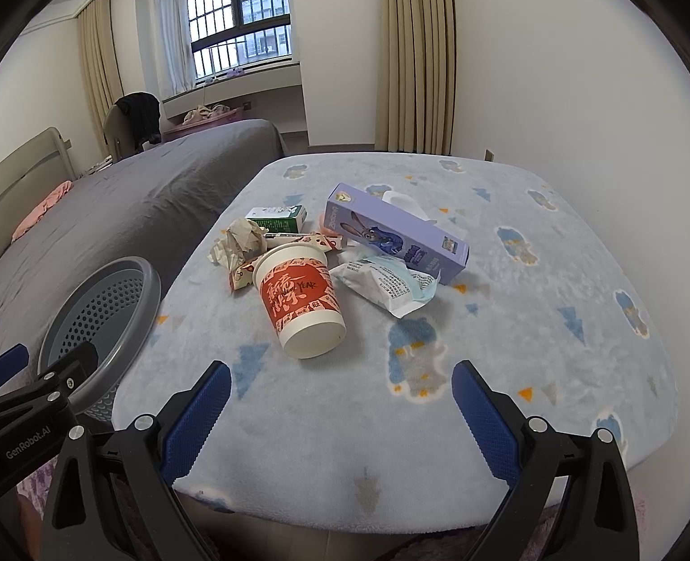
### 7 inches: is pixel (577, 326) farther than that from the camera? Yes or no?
yes

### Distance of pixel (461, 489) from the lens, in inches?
5.6 inches

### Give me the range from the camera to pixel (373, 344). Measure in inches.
9.5 inches

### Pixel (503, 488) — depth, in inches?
5.3 inches

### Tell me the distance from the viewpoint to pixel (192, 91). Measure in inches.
70.9 inches

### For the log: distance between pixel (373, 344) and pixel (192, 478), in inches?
7.8 inches

